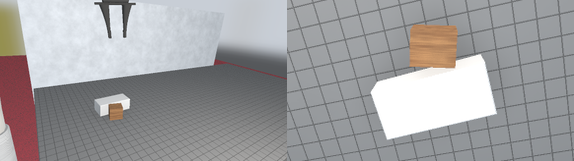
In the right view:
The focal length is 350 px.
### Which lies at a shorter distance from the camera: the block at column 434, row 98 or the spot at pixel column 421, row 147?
block at column 434, row 98

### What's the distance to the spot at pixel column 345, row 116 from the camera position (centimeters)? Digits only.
40

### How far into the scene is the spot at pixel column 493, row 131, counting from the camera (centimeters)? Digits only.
40

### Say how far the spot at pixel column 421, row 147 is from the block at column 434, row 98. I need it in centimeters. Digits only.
9

